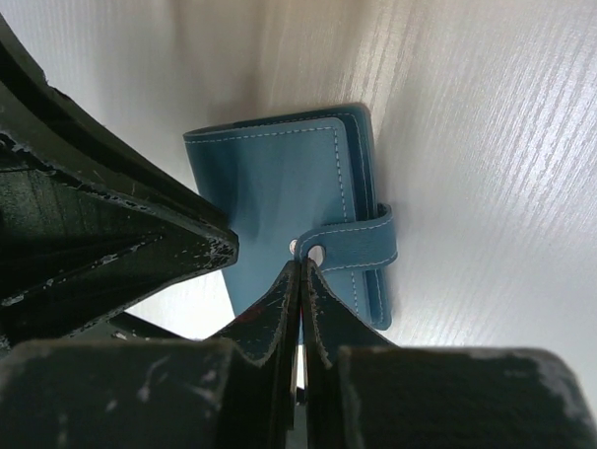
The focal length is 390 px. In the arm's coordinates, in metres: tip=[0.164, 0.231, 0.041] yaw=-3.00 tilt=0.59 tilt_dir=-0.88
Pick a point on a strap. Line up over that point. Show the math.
Strap: pixel (356, 246)
Where the gripper would land: (326, 233)
Error right in the picture ≈ 0.018 m
Error up in the picture ≈ 0.008 m (measured parallel to the ground, though from here the point appears below the landing spot)
Picture right, in the arm's axes = (cos(yaw), sin(yaw)) = (cos(-3.00), sin(-3.00)) = (-0.990, -0.141)
Picture up, in the arm's axes = (-sin(yaw), cos(yaw)) = (0.141, -0.990)
Move = error right × picture right + error up × picture up = 0.018 × (-0.990, -0.141) + 0.008 × (0.141, -0.990) = (-0.017, -0.010) m
New position = tip + move = (0.164, 0.231) + (-0.017, -0.010) = (0.147, 0.221) m
Length of the move = √((-0.017)² + (-0.010)²) = 0.01972 m
Already lined up (within 0.02 m)? 0.01972 < 0.02, so yes
